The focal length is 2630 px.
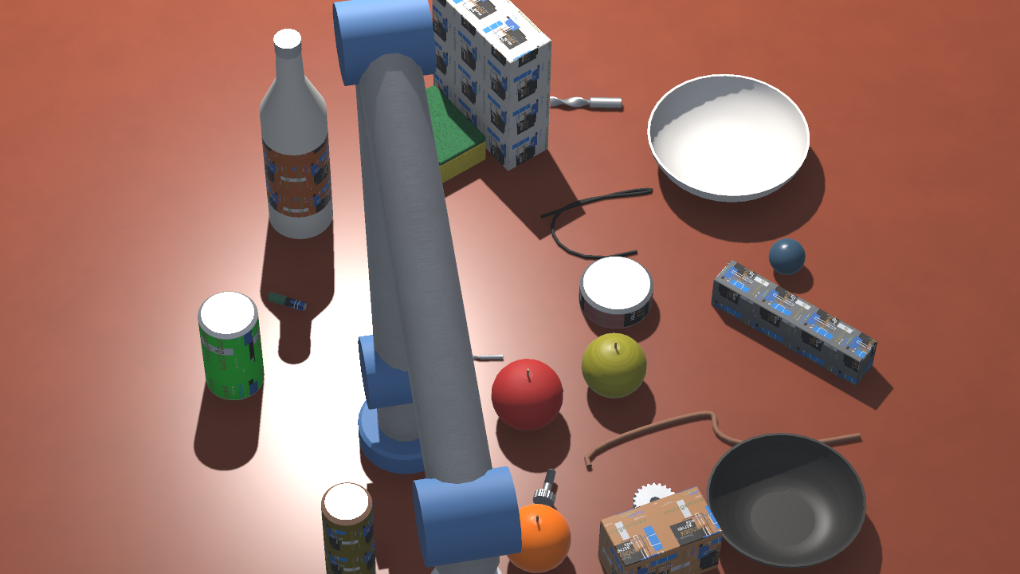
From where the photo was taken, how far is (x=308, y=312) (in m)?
3.032

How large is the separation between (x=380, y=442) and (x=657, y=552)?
34.0 cm

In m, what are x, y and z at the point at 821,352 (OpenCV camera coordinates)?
(0.352, 0.074, 2.973)

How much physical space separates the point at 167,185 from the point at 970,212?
960 mm

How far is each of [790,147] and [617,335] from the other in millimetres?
386

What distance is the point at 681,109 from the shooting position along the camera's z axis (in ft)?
10.497

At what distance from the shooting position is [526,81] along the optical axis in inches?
120.63

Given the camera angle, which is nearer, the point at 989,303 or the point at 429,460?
the point at 429,460

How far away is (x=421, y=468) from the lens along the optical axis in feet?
9.470

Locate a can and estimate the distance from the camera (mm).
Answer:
(231, 345), 2868 mm

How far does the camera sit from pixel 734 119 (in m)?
3.211

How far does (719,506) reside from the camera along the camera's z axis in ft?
9.338

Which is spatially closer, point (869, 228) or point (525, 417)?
point (525, 417)

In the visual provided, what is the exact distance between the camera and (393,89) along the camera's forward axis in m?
2.463

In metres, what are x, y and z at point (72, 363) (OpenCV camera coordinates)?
(-0.496, 0.087, 2.982)

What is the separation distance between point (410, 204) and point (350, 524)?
1.376 ft

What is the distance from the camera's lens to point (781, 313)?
298.0 cm

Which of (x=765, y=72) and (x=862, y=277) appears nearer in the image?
(x=862, y=277)
